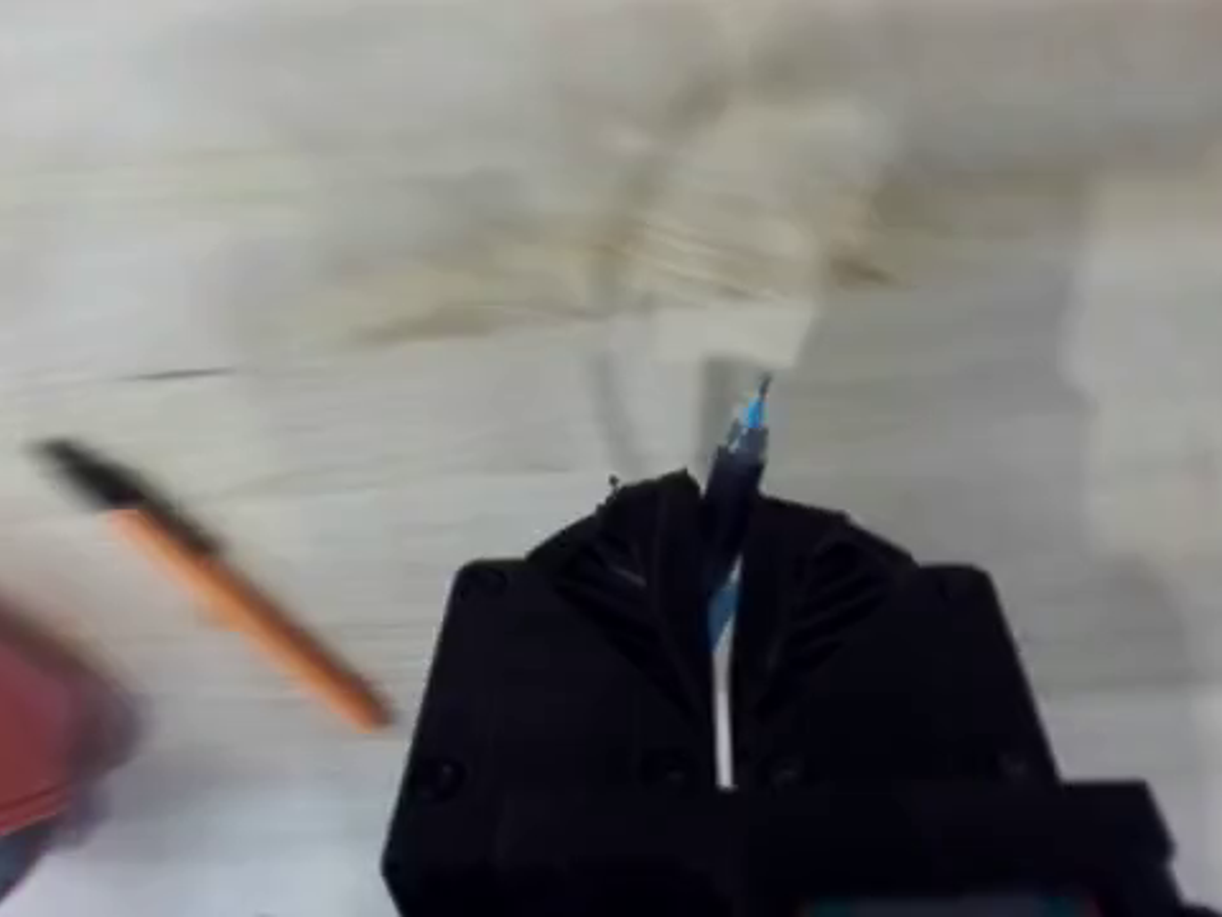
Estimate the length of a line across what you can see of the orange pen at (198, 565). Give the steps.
Real size: about 14.6 cm
Edge pixels: (51, 440), (382, 723)
Apparent size = sqrt((382 - 51)^2 + (723 - 440)^2) = 435 px
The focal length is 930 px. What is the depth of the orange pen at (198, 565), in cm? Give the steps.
Depth = focal length * real size / apparent size = 930 * 14.6 / 435 = 31.2 cm
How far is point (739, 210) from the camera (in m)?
0.276
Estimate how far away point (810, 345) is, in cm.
28.3
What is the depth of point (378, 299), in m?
0.292
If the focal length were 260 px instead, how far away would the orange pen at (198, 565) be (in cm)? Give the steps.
Depth = focal length * real size / apparent size = 260 * 14.6 / 435 = 8.7 cm
